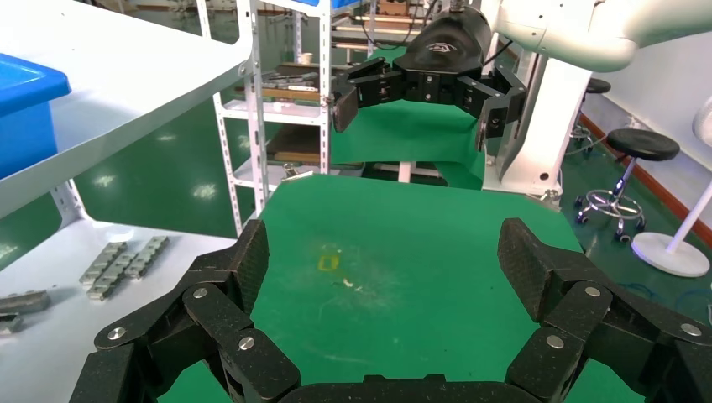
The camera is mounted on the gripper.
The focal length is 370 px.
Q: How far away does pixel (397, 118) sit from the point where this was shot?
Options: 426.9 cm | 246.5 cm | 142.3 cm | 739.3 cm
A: 142.3 cm
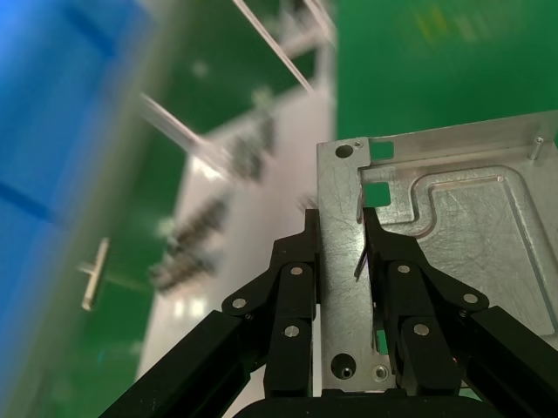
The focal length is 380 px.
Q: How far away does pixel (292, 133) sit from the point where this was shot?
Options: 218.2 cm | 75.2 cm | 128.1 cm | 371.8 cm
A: 75.2 cm
